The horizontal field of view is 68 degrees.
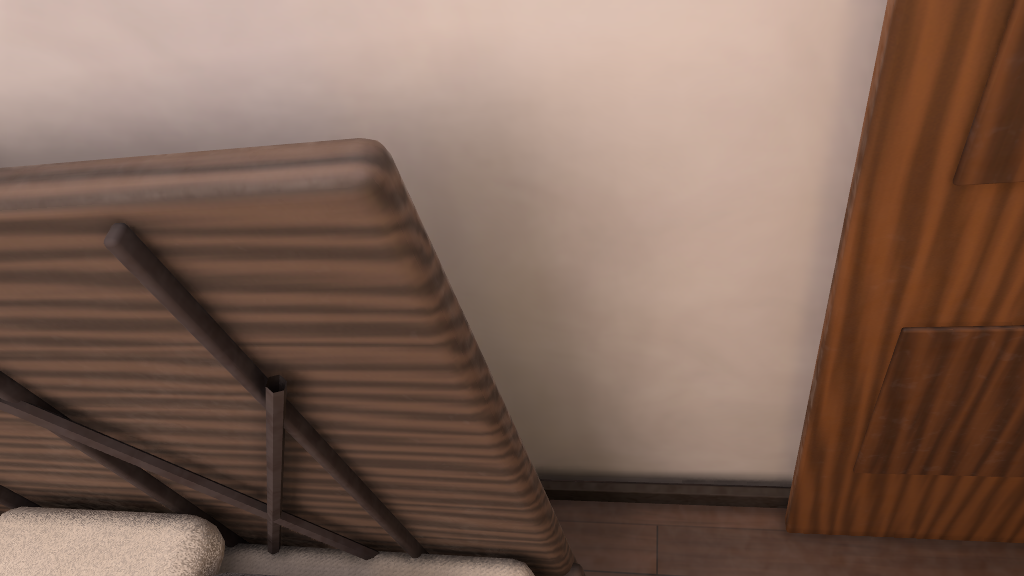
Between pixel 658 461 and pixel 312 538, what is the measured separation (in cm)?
96.9

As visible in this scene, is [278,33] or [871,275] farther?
[871,275]

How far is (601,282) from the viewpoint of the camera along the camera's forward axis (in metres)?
1.52

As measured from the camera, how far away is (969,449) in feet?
5.23

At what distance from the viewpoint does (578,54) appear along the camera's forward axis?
3.561ft

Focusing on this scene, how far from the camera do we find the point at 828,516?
1999 millimetres

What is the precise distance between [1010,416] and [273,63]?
148.4cm

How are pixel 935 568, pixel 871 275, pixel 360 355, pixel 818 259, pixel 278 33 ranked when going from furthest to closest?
1. pixel 935 568
2. pixel 818 259
3. pixel 871 275
4. pixel 278 33
5. pixel 360 355

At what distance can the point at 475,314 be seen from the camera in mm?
1663

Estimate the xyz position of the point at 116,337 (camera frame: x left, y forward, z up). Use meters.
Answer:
(0.567, 1.091, -0.071)

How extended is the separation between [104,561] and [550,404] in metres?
1.05

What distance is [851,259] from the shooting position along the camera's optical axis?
3.832 ft

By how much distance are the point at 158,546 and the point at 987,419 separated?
1676 millimetres

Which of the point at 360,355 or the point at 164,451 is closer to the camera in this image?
the point at 360,355

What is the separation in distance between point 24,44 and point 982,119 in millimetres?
1371

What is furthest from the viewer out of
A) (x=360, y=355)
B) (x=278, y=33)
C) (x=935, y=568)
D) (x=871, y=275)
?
(x=935, y=568)

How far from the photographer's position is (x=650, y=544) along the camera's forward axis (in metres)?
2.19

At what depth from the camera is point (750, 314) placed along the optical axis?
60.77 inches

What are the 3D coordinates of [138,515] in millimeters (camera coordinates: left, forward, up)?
(801, 1633, -488)

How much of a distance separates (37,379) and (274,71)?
0.64m

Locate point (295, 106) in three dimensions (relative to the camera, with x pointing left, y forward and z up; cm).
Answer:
(35.0, 123.0, 29.3)

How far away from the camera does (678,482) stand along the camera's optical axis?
2.27 m

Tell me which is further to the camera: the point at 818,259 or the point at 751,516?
the point at 751,516
